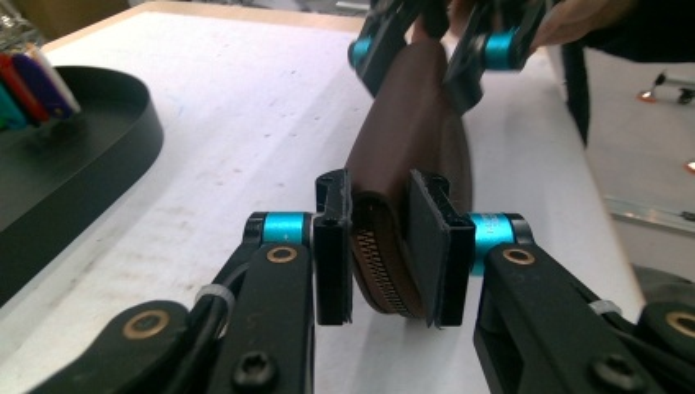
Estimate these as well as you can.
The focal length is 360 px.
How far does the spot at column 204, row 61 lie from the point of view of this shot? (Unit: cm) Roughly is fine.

roughly 35 cm

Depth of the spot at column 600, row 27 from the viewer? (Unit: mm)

roughly 241 mm

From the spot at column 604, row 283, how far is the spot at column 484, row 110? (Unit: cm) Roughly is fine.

roughly 16 cm

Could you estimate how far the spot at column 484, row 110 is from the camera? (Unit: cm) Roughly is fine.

roughly 29 cm

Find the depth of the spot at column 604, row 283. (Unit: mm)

roughly 174 mm

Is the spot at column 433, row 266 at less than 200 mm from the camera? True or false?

true

